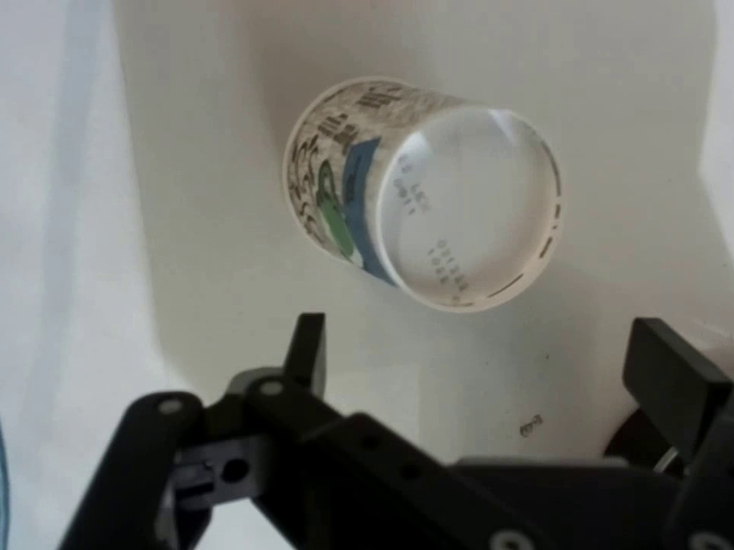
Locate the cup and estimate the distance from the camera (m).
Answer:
[468, 206], 0.155 m

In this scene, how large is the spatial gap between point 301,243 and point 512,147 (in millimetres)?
139

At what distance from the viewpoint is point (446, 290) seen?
0.160 meters

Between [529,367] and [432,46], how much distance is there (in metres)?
0.180

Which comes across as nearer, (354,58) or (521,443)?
(354,58)

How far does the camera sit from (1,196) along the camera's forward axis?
235 mm

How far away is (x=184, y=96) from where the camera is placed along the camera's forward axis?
24.2cm

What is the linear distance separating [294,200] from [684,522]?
0.200 m

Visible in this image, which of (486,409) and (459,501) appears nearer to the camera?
(459,501)

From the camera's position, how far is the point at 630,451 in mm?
333

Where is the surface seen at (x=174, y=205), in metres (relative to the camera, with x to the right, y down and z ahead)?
(-0.086, -0.031, 0.252)

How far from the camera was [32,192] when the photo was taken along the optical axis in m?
0.237

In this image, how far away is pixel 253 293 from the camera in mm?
270

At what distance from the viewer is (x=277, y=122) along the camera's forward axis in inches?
10.00

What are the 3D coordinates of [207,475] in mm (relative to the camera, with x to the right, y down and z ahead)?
(-32, 40, 112)

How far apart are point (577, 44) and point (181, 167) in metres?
0.200

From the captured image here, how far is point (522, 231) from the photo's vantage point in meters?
0.161

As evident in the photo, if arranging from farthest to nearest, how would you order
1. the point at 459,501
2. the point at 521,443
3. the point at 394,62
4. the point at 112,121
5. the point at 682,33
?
the point at 521,443, the point at 682,33, the point at 394,62, the point at 112,121, the point at 459,501
